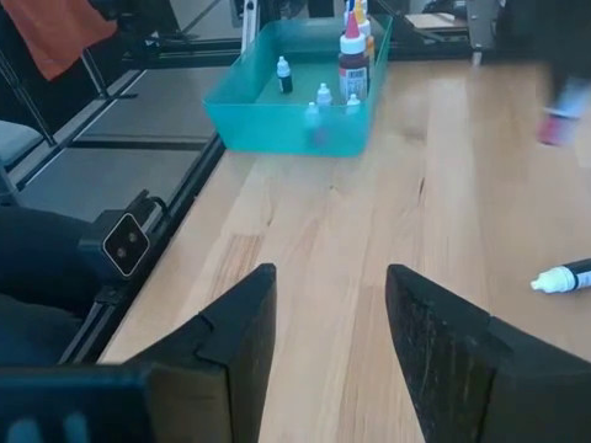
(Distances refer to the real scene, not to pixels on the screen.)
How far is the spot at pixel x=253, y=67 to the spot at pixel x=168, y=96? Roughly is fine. Estimated: 221 centimetres.
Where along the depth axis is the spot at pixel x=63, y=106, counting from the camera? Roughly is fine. Around 234 centimetres.
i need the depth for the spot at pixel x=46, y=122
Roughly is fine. The depth is 224 centimetres.
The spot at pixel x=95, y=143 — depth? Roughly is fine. That's 222 centimetres.
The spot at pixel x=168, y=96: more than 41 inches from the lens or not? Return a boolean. True
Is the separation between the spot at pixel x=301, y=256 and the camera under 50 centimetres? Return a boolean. True
